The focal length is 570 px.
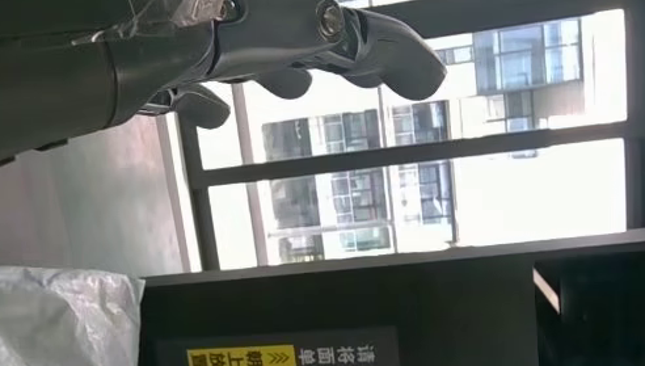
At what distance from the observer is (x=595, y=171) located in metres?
2.404

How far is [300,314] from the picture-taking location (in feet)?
1.397

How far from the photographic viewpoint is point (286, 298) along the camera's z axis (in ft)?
1.398

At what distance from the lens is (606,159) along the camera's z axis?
94.16 inches

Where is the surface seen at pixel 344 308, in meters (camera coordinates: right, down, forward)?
(0.016, 0.095, 0.422)

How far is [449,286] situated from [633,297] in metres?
0.126

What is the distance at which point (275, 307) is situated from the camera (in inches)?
16.85

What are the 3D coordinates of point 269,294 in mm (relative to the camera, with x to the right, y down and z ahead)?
(-41, 86, 428)

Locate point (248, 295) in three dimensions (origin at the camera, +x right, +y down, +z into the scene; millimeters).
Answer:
(-58, 88, 430)

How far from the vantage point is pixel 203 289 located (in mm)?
435

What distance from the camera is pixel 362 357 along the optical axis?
1.389 ft

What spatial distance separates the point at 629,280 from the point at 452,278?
11.9cm

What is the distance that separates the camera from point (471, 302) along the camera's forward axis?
411 millimetres

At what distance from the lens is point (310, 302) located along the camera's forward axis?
42.5 centimetres

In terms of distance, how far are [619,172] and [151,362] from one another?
2.375m
